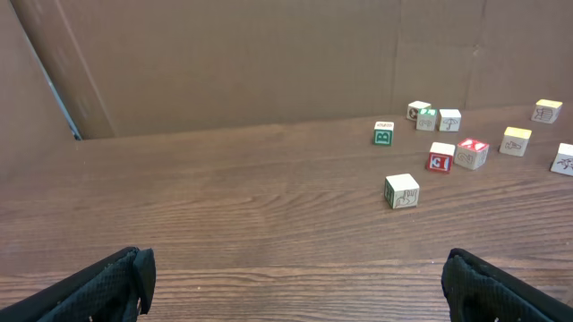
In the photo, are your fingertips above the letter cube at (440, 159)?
no

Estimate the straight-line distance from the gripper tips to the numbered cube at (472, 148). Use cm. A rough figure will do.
40 cm

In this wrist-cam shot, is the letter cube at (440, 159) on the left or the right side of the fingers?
right

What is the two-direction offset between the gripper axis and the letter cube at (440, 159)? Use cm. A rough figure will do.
21 cm right / 10 cm down

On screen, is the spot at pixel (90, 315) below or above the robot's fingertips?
below

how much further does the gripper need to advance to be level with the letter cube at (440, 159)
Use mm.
290 mm

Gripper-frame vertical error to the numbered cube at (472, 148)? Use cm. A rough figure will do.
9 cm down

